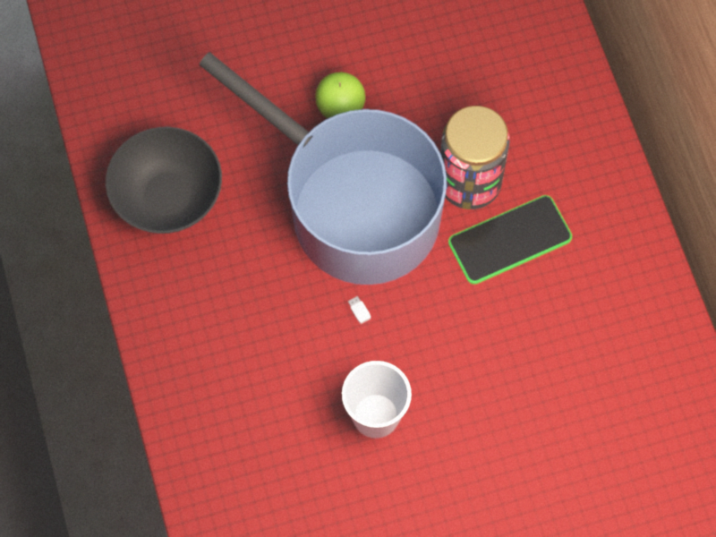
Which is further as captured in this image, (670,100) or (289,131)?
(670,100)

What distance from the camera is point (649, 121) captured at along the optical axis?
2.471 meters

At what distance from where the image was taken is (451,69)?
2.342 m

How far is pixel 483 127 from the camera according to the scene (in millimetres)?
2143

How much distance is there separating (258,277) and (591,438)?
0.477m

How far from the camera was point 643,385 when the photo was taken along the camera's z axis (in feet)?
7.146

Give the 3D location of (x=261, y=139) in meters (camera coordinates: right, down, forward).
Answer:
(-0.130, -0.174, 2.305)

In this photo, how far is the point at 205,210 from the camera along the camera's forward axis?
2.234 m

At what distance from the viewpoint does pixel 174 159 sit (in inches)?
89.85

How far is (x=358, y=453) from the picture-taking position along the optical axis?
2.147m

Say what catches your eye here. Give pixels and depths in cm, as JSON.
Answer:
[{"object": "pot", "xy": [356, 187], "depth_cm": 227.4}, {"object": "phone", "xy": [509, 239], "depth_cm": 224.2}]

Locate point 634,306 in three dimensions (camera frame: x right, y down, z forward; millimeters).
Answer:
(358, 49, 2217)

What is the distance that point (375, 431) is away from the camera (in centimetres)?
210.1

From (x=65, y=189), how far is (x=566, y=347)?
135.3 centimetres

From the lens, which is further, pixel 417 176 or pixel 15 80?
pixel 15 80

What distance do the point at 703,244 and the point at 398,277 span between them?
456 millimetres

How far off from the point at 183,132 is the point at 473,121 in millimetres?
390

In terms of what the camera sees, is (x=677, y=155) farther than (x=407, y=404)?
Yes
